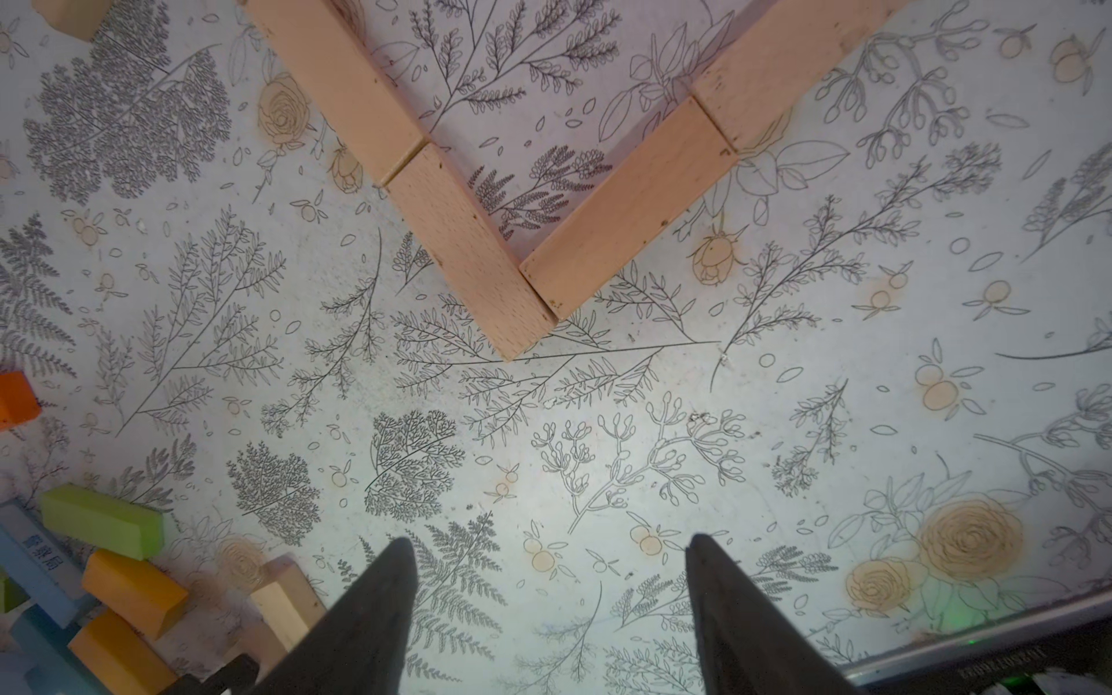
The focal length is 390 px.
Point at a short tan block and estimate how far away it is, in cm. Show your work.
Position in the image: (326, 59)
Endpoints: (311, 96), (368, 53)
Apparent size = sqrt((368 - 311)^2 + (96 - 53)^2) = 71 px
Physical size: about 3.1 cm
Depth = focal length * physical size / apparent size = 390 * 3.1 / 71 = 17.0 cm
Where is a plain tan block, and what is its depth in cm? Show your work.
Position in the image: (685, 155)
Endpoints: (602, 183), (653, 238)
Apparent size = sqrt((653 - 602)^2 + (238 - 183)^2) = 75 px
Physical size: about 2.9 cm
Depth = focal length * physical size / apparent size = 390 * 2.9 / 75 = 15.1 cm
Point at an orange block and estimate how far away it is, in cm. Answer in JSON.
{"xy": [129, 585], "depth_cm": 24.7}
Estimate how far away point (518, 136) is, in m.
0.172
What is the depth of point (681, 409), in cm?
18.5
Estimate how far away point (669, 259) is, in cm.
17.2
